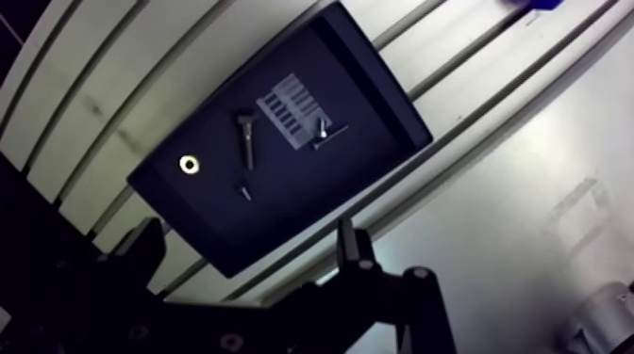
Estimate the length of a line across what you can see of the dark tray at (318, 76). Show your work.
True span ≈ 13.0 cm
Edges: (228, 81), (321, 217)
Span in pixels = √((321 - 228)² + (217 - 81)²) = 165 px
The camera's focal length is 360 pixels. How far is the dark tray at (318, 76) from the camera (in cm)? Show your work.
Depth = focal length · true span / span in pixels = 360 · 13.0 / 165 = 28.4 cm
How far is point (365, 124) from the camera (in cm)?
27.7
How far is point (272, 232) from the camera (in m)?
0.31
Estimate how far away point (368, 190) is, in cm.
30.9
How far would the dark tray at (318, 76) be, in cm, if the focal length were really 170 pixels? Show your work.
Depth = focal length · true span / span in pixels = 170 · 13.0 / 165 = 13.4 cm
